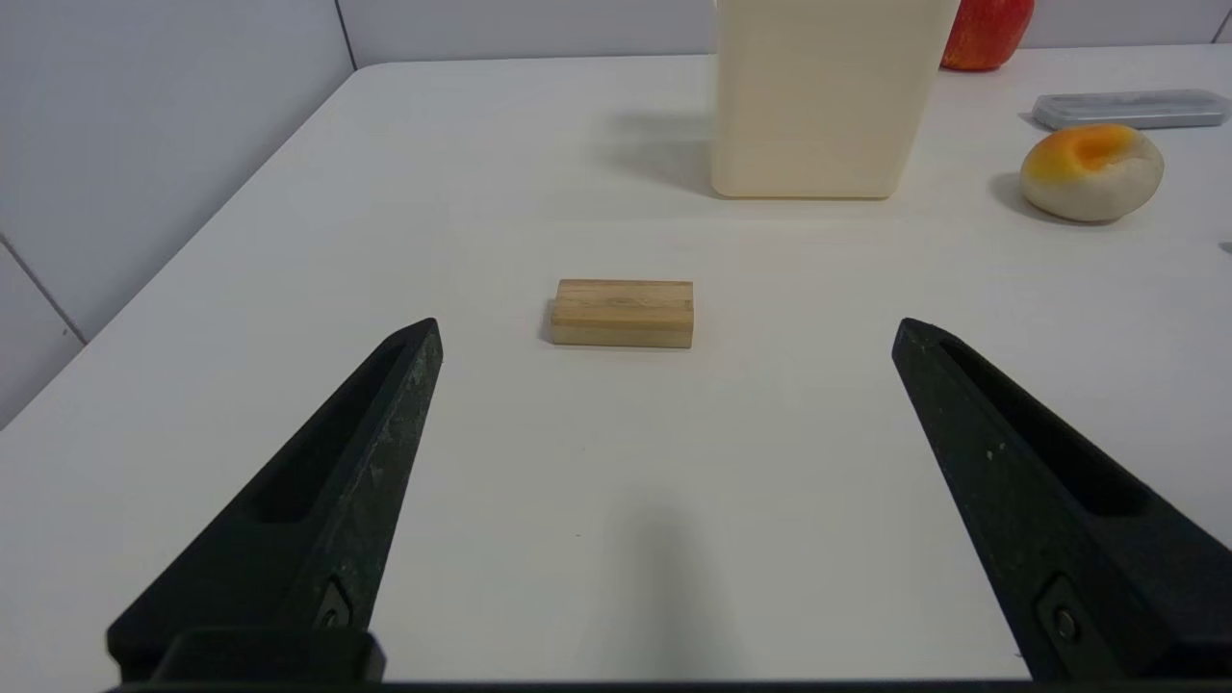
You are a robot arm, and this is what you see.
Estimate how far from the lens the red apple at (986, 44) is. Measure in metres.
around 0.505m
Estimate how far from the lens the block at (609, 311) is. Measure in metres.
around 0.274m
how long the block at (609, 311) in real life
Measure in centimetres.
around 6.2cm
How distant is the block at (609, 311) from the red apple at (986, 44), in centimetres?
around 45.0cm
